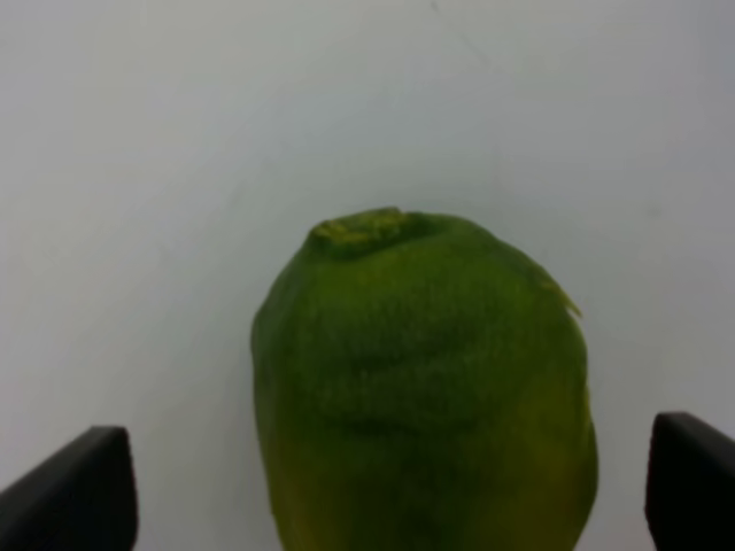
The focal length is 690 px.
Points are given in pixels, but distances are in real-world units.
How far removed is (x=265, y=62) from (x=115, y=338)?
6.9 cm

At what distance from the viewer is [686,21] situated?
0.153 m

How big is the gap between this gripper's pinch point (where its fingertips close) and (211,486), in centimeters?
6.5

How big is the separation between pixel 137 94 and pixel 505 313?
3.61 inches

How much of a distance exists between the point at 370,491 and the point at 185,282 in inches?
2.93

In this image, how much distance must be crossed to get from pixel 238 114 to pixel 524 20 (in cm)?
6.5

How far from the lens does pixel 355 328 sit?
0.330ft

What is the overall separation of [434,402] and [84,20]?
4.16 inches

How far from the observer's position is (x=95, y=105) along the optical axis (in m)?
0.145

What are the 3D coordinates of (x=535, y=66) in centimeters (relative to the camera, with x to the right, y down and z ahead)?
(3.7, -4.7, 15.3)

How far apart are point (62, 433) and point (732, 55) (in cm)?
17.4

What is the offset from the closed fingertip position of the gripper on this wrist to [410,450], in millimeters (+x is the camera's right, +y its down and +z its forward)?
(2, -6, -20)

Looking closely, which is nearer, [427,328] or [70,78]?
[427,328]

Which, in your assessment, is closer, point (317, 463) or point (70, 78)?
point (317, 463)

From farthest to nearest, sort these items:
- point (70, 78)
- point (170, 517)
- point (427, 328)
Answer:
point (170, 517)
point (70, 78)
point (427, 328)

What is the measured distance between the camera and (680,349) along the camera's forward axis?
171mm

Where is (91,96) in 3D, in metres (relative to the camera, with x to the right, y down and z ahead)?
(-0.057, -0.038, 0.145)

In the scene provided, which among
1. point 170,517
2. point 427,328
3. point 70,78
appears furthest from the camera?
point 170,517

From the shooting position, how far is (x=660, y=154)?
0.160 metres

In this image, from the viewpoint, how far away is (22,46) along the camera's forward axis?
0.141 meters

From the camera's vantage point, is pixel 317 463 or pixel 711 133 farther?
pixel 711 133

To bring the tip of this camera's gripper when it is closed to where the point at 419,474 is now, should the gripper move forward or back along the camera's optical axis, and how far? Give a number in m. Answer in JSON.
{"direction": "back", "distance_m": 0.020}

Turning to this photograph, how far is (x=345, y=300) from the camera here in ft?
0.335

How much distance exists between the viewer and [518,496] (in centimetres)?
10.3

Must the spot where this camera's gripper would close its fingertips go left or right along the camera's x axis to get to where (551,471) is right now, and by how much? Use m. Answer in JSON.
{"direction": "right", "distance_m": 0.023}

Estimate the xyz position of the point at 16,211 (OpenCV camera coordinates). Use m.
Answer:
(-0.074, -0.015, 0.149)

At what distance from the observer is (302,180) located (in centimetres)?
15.3
